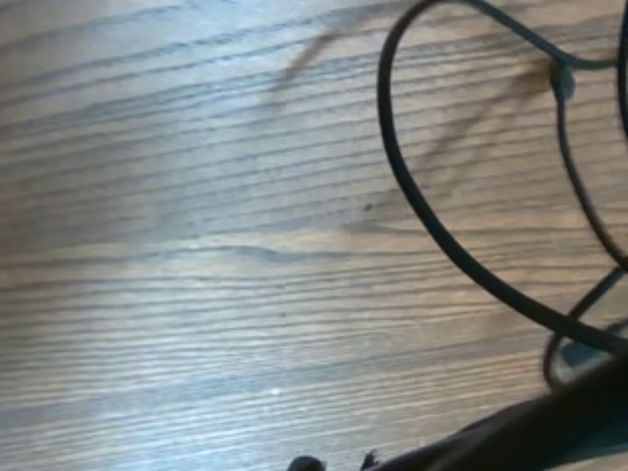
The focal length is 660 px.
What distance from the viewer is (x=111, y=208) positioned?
294mm

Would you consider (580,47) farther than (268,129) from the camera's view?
Yes

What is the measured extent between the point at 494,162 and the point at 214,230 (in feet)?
0.492

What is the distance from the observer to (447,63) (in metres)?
0.323

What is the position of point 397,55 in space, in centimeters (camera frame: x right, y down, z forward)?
(4.0, -8.6, 31.5)

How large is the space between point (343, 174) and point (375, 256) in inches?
1.85

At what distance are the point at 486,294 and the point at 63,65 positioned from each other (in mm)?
239

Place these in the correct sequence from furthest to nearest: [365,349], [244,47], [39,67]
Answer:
[365,349] > [244,47] > [39,67]

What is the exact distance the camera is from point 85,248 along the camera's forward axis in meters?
0.295

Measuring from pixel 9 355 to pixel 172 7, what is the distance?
16.8 centimetres

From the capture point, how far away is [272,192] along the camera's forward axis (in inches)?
12.32

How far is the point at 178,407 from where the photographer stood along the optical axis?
0.325 m

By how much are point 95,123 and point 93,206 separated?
3.6 cm

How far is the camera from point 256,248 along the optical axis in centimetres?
31.7

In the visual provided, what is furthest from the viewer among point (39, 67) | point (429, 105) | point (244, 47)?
point (429, 105)

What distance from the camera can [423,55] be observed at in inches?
12.54

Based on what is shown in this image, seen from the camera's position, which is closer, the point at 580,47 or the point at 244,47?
the point at 244,47

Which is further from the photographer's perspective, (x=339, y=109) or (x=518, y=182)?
(x=518, y=182)

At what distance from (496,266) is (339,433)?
0.127 metres

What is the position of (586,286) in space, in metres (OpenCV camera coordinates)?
(0.163, 0.031, 0.381)

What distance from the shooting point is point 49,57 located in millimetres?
274

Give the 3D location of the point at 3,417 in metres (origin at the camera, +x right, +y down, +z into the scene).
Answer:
(-0.141, 0.083, 0.302)

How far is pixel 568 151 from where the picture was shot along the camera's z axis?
0.355m
